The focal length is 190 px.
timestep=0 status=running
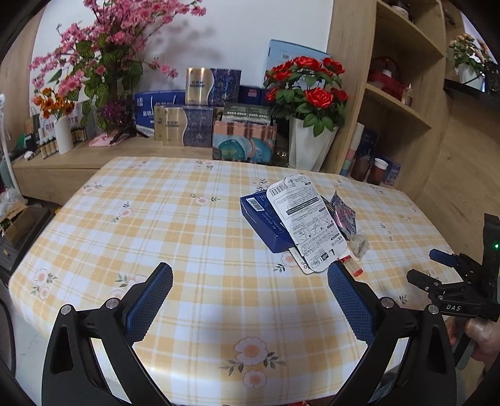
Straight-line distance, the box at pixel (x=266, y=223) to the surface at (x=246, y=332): 6.7 inches.
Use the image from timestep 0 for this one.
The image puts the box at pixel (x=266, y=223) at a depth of 12.3 inches.
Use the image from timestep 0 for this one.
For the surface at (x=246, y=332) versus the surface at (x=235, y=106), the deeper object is the surface at (x=235, y=106).
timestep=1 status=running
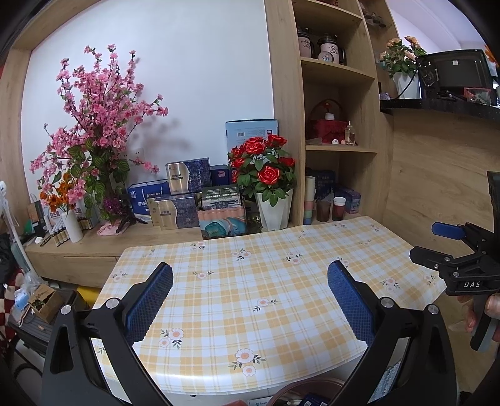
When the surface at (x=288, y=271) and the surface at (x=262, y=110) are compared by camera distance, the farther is the surface at (x=262, y=110).
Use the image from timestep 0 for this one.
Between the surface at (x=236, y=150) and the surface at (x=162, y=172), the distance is 9.5 inches.
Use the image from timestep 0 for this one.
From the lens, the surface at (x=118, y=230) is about 11.6 inches away.
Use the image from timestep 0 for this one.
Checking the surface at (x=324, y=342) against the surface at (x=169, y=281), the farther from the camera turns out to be the surface at (x=324, y=342).
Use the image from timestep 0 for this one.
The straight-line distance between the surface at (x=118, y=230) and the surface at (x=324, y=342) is 15.0 inches.
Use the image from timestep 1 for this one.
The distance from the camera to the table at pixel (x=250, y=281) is 21.4 inches.
